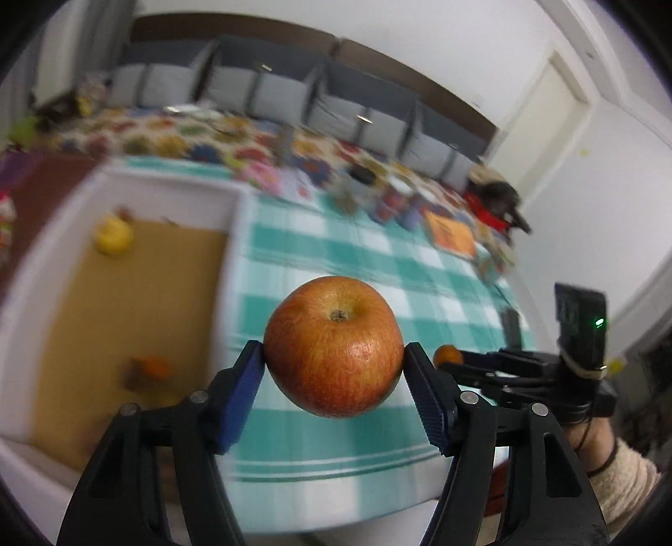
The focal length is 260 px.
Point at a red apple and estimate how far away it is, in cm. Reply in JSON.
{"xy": [332, 340], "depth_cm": 9.6}
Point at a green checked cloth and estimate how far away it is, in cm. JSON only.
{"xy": [299, 471], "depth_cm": 26.0}
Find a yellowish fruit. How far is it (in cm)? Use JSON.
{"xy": [113, 235], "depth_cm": 29.7}
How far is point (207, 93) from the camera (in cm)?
94.1
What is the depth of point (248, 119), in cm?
104.8
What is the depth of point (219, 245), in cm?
43.3
